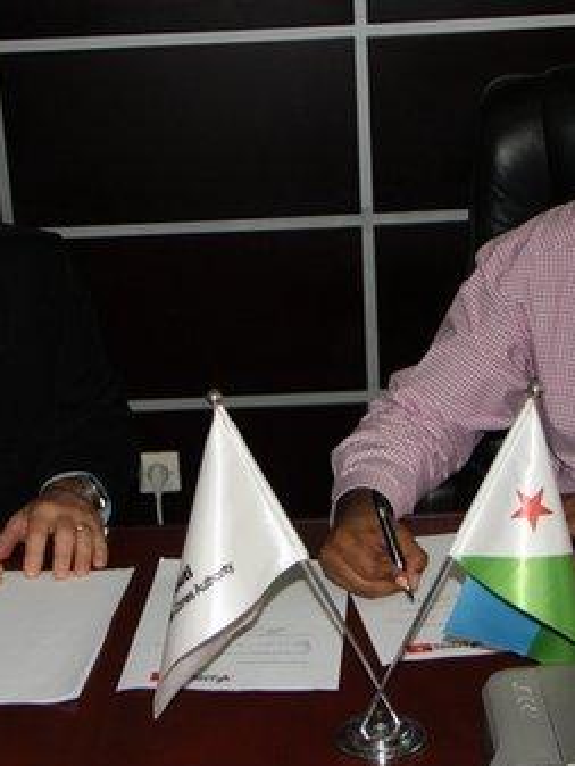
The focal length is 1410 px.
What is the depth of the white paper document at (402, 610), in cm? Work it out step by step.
Opposite edges: (418, 536), (458, 658)
Physical size ~ 13.8 cm
Size in pixels = sqrt((458 - 418)**2 + (658 - 536)**2) = 128 px
Distance = focal length * physical size / size in pixels = 1410 * 13.8 / 128 = 152.0 cm
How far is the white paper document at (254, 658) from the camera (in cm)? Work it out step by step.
Opposite edges: (130, 643), (343, 643)
Physical size ~ 22.5 cm
Size in pixels = 343 - 130 = 213 px
Distance = focal length * physical size / size in pixels = 1410 * 22.5 / 213 = 148.9 cm
